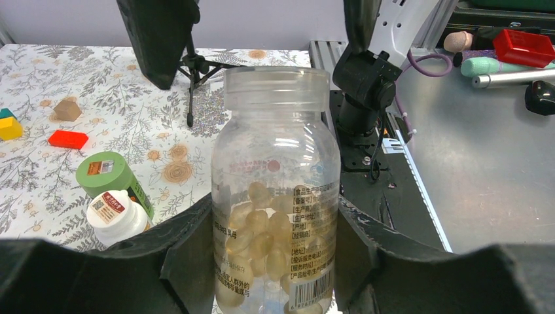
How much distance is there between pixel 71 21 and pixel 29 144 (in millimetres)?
359

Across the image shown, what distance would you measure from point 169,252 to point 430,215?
1.340ft

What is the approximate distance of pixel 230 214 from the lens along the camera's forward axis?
0.098 m

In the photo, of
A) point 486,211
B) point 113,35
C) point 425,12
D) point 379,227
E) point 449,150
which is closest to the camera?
point 379,227

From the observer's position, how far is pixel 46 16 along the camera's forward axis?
0.636 m

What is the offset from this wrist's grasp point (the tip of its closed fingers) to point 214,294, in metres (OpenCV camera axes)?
(-0.024, 0.037, -0.033)

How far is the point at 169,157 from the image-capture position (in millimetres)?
450

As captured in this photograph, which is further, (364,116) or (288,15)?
(288,15)

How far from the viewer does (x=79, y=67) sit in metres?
0.602

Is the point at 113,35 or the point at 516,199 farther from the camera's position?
the point at 113,35

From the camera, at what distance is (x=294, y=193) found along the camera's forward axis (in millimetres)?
93

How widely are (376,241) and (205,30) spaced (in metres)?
0.718

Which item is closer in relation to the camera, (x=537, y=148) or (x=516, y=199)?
(x=516, y=199)

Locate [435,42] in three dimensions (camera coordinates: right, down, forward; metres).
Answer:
(0.396, -0.296, 0.705)

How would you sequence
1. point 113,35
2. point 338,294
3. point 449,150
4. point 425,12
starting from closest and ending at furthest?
point 338,294 → point 425,12 → point 449,150 → point 113,35

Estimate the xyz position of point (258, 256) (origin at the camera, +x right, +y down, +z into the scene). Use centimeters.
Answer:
(-0.7, 3.3, 9.7)

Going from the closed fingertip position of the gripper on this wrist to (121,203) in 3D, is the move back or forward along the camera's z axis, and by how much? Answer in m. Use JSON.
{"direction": "forward", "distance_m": 0.121}

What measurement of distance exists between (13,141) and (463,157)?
753 millimetres

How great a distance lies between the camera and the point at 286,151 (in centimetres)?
9.2

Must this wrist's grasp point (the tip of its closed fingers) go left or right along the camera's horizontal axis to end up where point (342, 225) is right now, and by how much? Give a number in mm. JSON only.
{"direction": "right", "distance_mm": 26}

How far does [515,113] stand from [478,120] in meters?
0.089

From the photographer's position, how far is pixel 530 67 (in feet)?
1.960

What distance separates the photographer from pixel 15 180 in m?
0.411

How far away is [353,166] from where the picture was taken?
1.448 ft

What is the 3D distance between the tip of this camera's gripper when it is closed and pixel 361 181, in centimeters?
30.9

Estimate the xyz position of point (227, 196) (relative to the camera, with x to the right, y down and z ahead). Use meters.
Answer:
(-0.018, 0.013, 0.098)

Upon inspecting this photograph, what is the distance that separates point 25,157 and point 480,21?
38.38 inches
